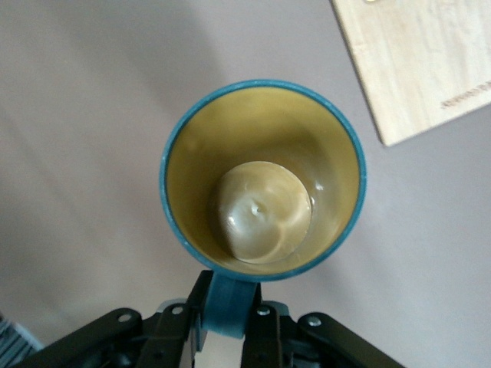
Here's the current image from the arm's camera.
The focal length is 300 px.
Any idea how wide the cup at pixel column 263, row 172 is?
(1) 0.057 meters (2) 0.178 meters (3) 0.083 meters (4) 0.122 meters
3
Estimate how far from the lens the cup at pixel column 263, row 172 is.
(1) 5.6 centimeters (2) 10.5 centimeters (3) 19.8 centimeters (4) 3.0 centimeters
3
